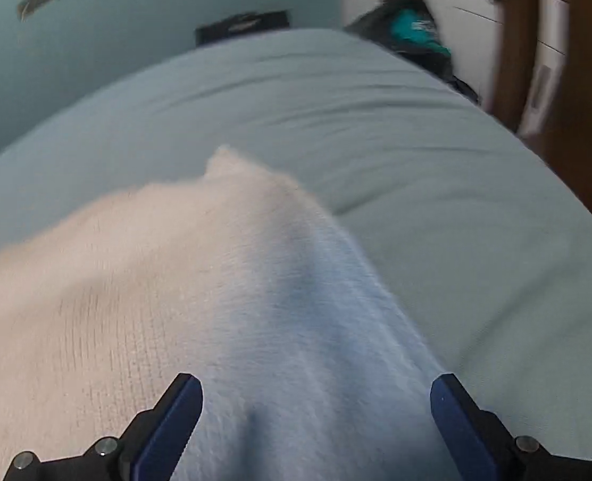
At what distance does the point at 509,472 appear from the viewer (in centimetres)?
5.2

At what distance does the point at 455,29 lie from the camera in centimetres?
97.5

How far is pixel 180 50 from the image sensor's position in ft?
4.68

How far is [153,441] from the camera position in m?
0.07

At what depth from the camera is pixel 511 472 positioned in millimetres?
52

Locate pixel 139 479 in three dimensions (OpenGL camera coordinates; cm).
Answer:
(-4.1, -5.7, -5.9)

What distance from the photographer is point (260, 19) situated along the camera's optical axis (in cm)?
140.2

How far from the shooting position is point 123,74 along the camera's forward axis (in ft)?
4.58

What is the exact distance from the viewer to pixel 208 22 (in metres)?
1.37

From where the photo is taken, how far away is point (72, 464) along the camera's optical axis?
5.5cm

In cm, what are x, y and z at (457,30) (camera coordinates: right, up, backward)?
(58.9, 84.3, -96.2)
